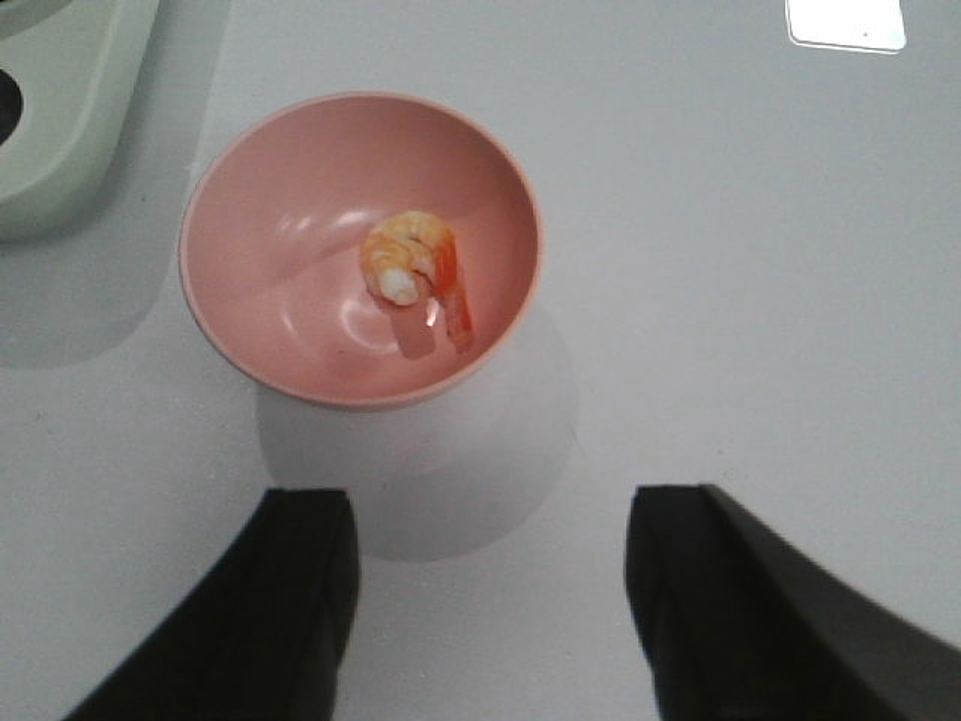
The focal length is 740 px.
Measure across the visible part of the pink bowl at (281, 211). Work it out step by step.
Physical span ≈ 13.2 cm
Edges: (180, 250), (541, 250)
Apparent span = 541 - 180 = 361 px
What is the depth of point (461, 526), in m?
0.30
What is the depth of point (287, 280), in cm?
31.5
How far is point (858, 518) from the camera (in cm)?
30.6
